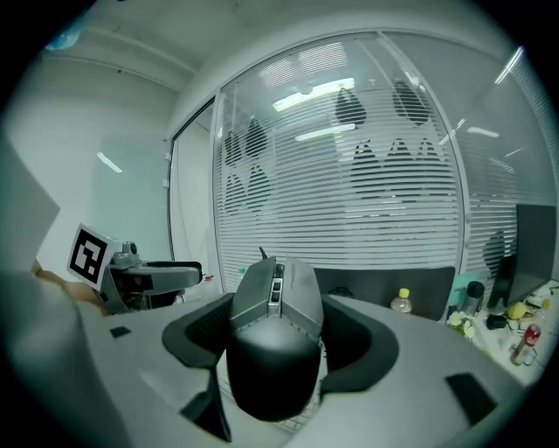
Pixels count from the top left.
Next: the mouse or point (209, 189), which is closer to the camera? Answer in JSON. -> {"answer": "mouse"}
